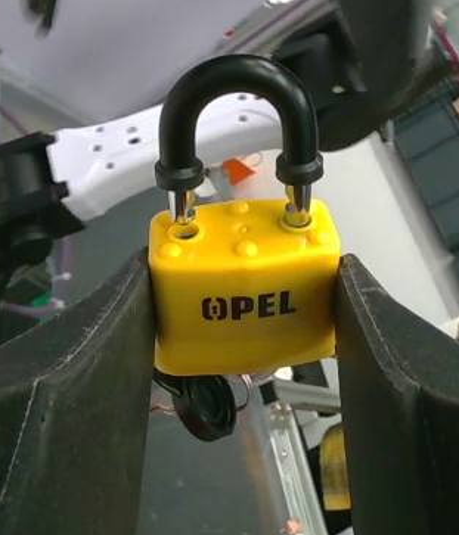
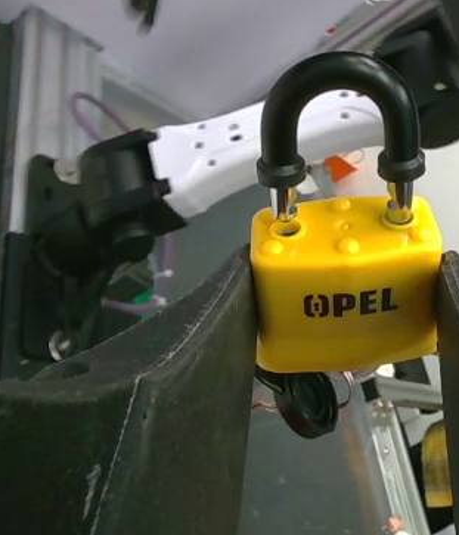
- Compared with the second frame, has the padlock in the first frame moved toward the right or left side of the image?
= left
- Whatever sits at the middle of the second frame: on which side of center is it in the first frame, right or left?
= left
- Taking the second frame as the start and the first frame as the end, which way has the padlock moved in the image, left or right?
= left
